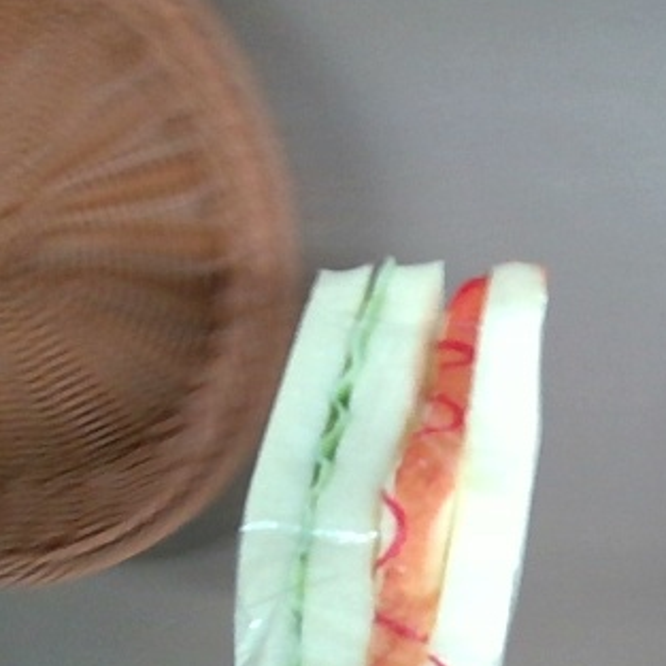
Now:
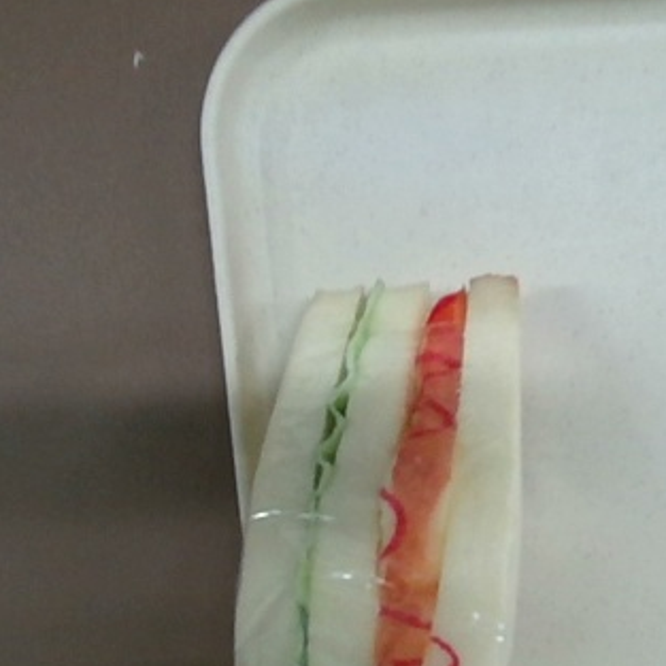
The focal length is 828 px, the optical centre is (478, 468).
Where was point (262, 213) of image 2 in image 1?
out of view
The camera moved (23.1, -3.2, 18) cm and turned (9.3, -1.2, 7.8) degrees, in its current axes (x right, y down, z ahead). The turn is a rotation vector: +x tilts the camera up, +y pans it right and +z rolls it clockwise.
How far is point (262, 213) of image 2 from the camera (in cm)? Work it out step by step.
Same point in image 1: out of view, so can't triangulate
Depth by eye ≈ 20.1 cm
